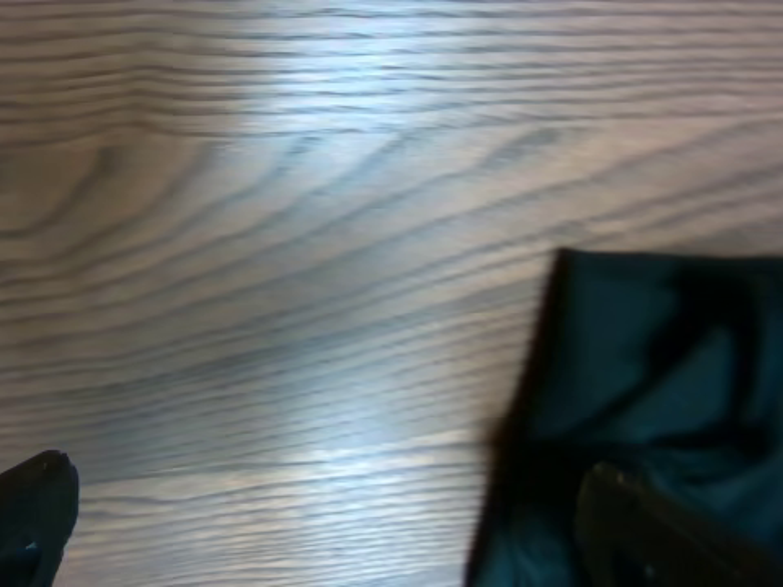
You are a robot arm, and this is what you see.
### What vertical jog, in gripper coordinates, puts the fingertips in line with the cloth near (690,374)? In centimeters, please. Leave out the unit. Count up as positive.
-3.1

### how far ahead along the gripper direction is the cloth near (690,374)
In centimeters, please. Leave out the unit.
7.9

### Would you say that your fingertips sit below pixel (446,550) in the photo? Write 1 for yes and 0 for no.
0

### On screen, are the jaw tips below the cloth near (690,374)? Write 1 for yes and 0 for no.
1

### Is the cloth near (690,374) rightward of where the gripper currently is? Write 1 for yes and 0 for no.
1

